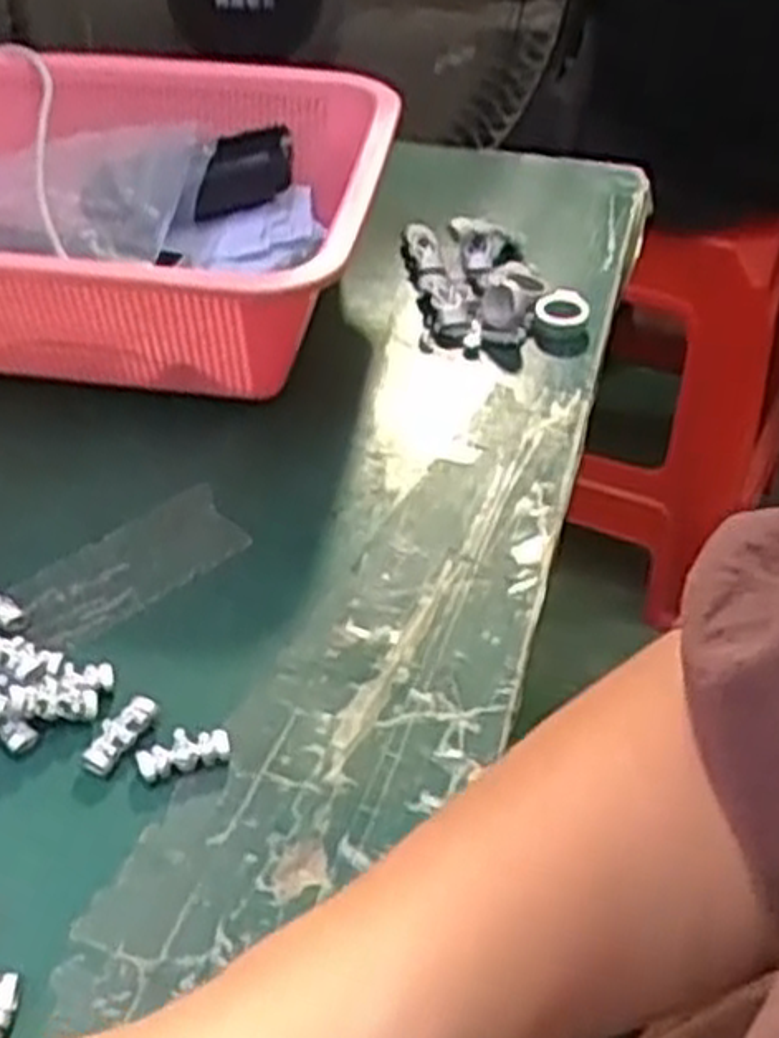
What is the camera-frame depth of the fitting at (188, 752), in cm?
39.4
